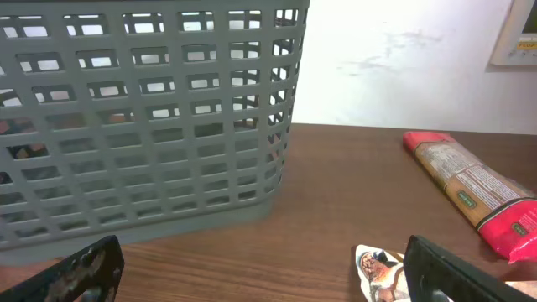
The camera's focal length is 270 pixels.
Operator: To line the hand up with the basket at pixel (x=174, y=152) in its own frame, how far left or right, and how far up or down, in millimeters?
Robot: The in-plane displacement from the gripper axis to the basket at pixel (x=174, y=152) amounts to 87 millimeters to the left and 36 millimeters down.
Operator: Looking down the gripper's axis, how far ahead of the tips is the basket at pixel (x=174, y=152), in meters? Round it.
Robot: 0.16 meters ahead.
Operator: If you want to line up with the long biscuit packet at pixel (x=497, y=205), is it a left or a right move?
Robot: Right!
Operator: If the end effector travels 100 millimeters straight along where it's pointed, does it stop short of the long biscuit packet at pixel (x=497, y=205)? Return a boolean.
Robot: true
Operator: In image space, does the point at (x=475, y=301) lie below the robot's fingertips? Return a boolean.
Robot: True.
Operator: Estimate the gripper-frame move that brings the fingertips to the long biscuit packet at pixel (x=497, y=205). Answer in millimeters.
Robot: Shift 272 millimeters to the right, 121 millimeters down and 194 millimeters forward.
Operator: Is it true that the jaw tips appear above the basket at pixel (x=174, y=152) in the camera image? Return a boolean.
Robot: False.
